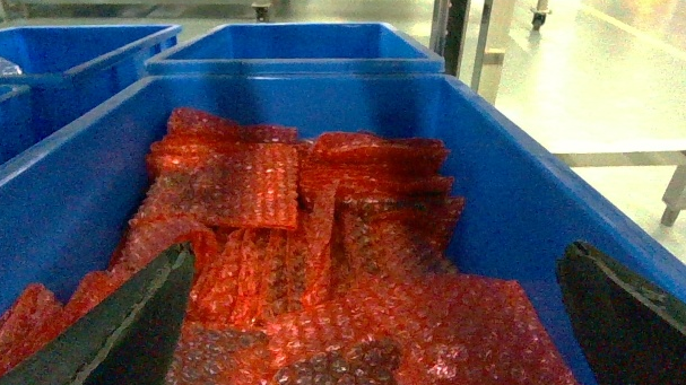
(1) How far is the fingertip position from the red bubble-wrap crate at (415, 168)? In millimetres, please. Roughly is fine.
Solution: 353
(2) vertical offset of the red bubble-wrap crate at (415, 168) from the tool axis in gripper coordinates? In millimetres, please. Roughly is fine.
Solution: down 167
